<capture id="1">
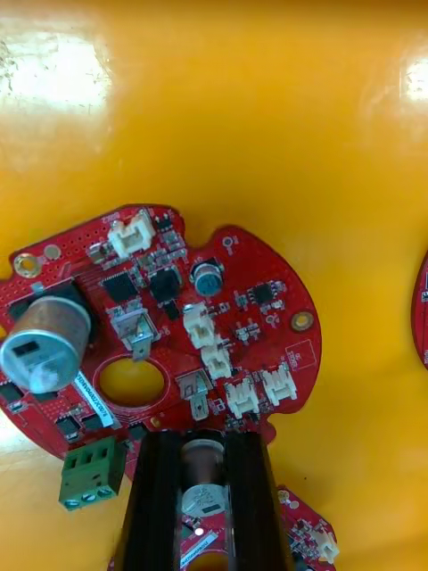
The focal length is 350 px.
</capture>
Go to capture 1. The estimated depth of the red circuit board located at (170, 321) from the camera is 9.6 cm.
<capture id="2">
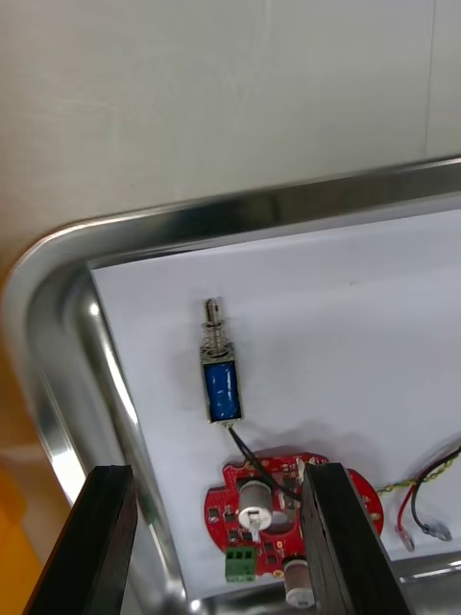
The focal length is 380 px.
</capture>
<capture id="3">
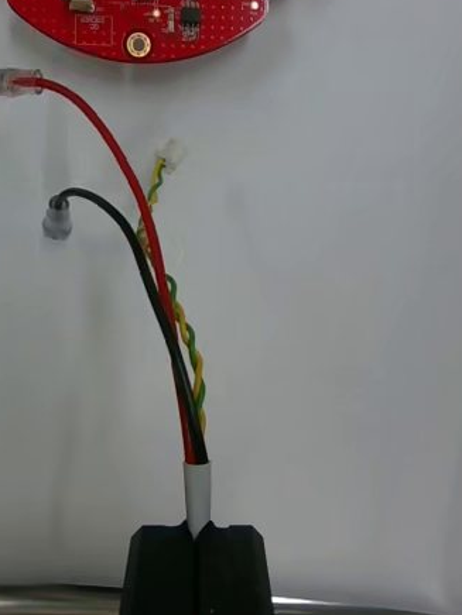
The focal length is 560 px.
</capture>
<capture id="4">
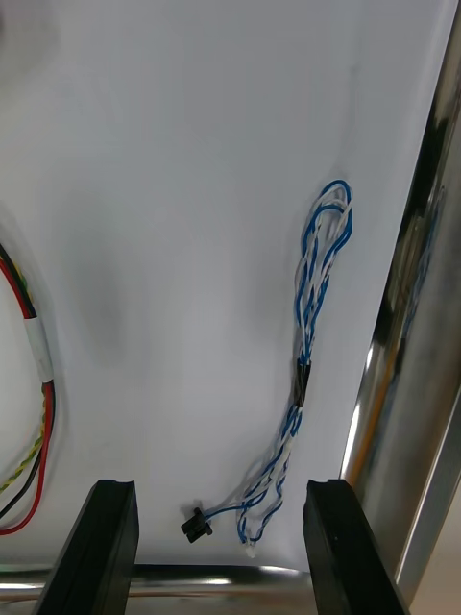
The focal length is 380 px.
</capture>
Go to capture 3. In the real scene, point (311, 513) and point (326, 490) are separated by 1.2 cm, point to point.
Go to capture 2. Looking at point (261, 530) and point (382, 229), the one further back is point (261, 530).
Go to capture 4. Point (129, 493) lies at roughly 9.6 cm from the camera.
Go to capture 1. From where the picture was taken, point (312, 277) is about 10.8 cm away.
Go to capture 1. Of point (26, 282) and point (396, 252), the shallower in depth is point (26, 282).
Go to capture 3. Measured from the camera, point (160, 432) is 19.2 cm away.
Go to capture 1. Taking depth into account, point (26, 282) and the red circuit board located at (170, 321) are 3.8 cm apart.
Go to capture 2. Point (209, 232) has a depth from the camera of 11.4 cm.
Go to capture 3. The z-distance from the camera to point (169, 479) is 20.0 cm.
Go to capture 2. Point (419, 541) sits 22.1 cm from the camera.
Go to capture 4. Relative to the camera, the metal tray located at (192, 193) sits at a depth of 11.2 cm.
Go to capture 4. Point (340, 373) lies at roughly 14.0 cm from the camera.
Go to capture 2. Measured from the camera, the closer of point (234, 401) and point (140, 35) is point (140, 35).
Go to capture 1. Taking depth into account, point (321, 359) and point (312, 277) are 3.2 cm apart.
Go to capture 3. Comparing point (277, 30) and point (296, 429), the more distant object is point (296, 429).
